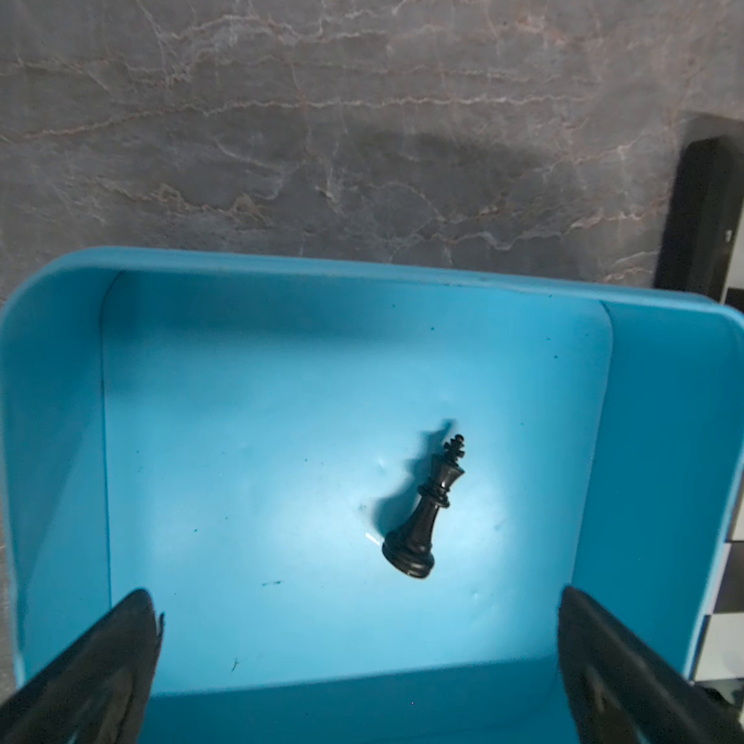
Pushed sideways the long way to the frame's border, which border does the blue plastic tray near (50,437) hit, left or right?
right
If an object sitting exactly at the photo's centre swapped places with the blue plastic tray near (50,437), which way would that object move, left or right?
left
